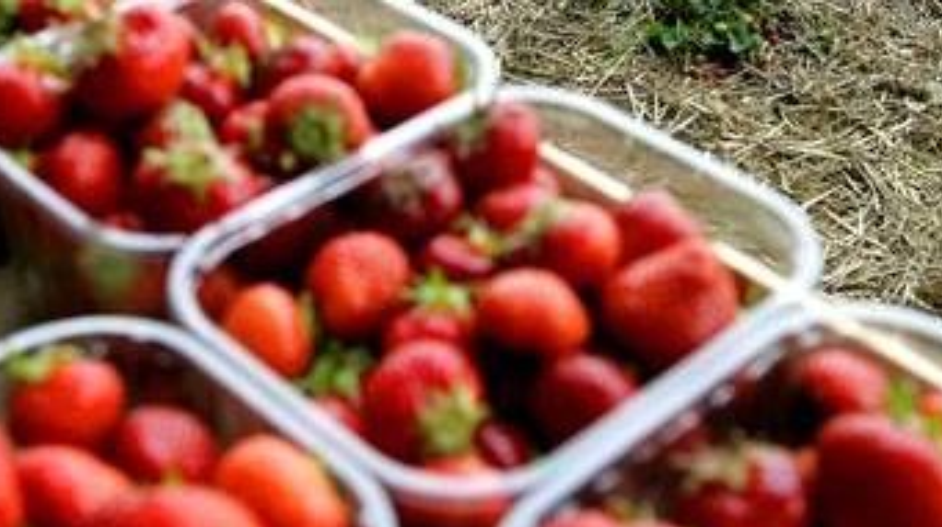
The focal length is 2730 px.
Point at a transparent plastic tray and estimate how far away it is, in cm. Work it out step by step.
Pixel: (584, 175)
Endpoints: (219, 351), (783, 197)
Apparent span = √((783 − 219)² + (351 − 197)²) = 585 px
Real span ≈ 15.6 cm
Depth = focal length × real span / apparent span = 2730 × 15.6 / 585 = 72.8 cm
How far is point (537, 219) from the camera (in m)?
0.699
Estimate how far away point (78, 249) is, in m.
0.708
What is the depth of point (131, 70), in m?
0.729
